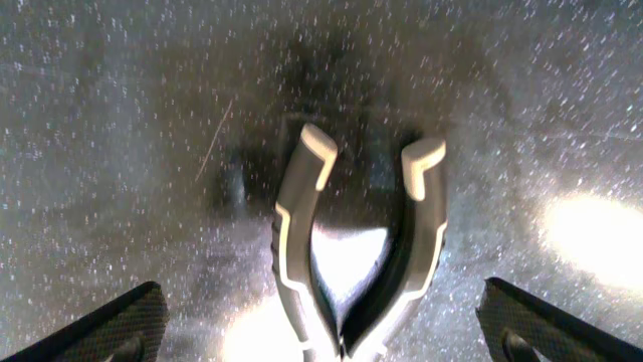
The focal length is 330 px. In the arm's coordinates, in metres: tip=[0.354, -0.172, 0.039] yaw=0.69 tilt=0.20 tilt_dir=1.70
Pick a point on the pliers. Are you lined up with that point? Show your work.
Pliers: pixel (298, 234)
Spot straight below the gripper: (313, 277)
Gap right in the picture ≈ -0.004 m
Gap up in the picture ≈ 0.017 m
Picture right, in the arm's axes = (cos(yaw), sin(yaw)) = (cos(0.69), sin(0.69)) = (0.771, 0.637)
Picture up, in the arm's axes = (-sin(yaw), cos(yaw)) = (-0.637, 0.771)
Move = gap right × picture right + gap up × picture up = -0.004 × (0.771, 0.637) + 0.017 × (-0.637, 0.771) = (-0.014, 0.011) m
Target = tip + move = (0.354, -0.172) + (-0.014, 0.011) = (0.340, -0.161) m
Length of the move = √((-0.014)² + 0.011²) = 0.018 m
Lined up (within 0.02 m)? 0.018 < 0.02, so yes
